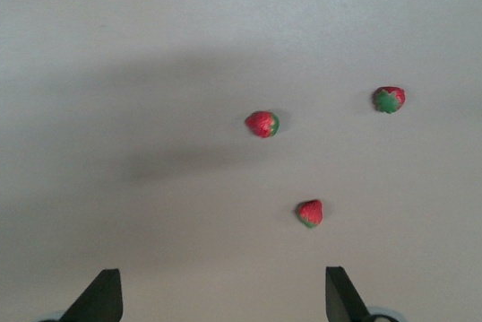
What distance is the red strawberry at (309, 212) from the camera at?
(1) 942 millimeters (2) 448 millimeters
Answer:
2
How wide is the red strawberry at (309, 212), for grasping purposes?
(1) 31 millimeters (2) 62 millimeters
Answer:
1
